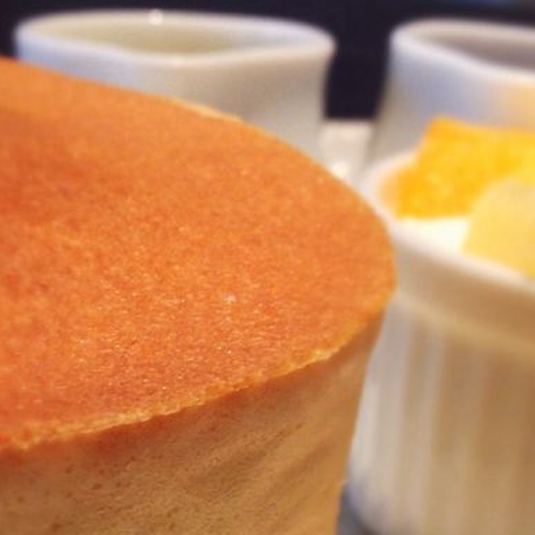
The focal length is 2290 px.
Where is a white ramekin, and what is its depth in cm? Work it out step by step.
Position in the image: (196, 61)
Endpoints: (18, 29), (324, 82)
Size in pixels = √((324 - 18)² + (82 - 29)²) = 311 px
Real size ≈ 5.2 cm
Depth = focal length × real size / size in pixels = 2290 × 5.2 / 311 = 38.3 cm
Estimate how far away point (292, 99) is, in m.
0.382
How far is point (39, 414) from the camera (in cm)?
22.9
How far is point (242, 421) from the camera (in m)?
0.240
